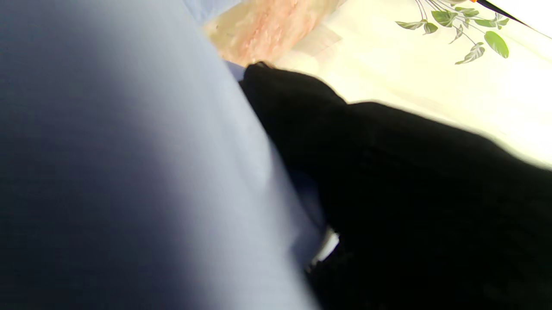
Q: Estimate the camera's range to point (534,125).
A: 0.578 m
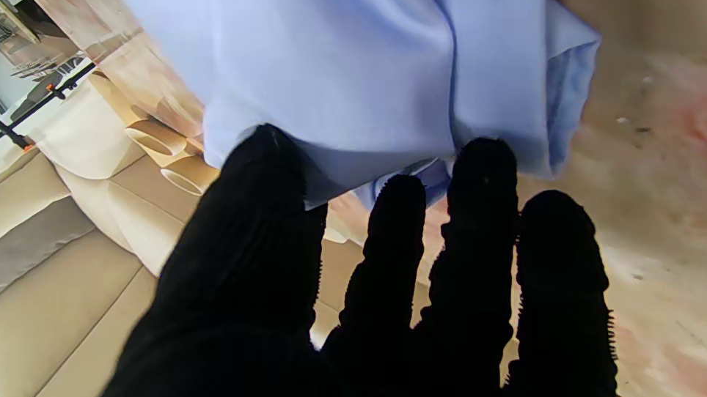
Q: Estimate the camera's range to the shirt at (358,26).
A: 0.094 m
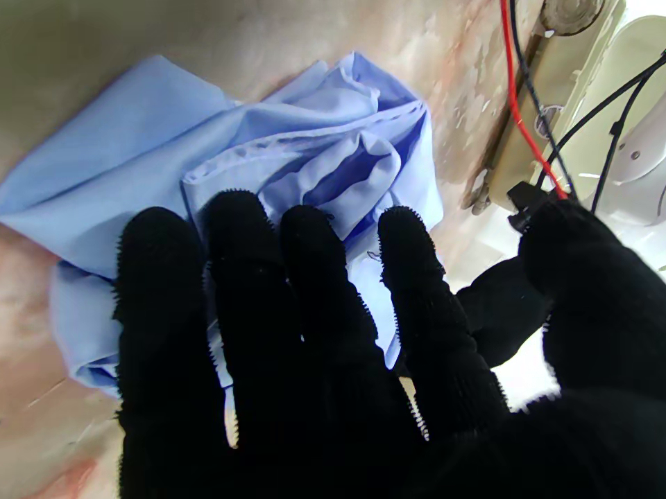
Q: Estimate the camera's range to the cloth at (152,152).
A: 0.110 m
